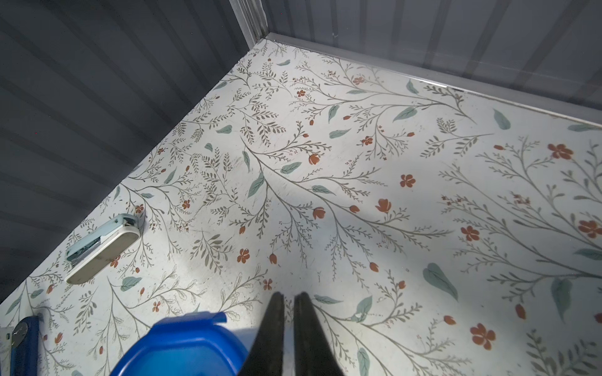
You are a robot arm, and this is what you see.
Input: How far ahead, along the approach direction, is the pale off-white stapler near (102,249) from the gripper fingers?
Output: 15.6 cm or so.
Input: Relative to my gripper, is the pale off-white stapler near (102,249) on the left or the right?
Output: Going by the photo, left.
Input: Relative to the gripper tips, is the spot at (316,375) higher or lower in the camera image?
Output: In the camera image, the spot at (316,375) appears lower than the gripper tips.
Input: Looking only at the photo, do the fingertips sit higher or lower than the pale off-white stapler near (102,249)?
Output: In the photo, the fingertips appear lower than the pale off-white stapler near (102,249).
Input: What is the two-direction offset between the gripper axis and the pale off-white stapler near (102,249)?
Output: Move the gripper 26.1 cm left and 11.6 cm down.
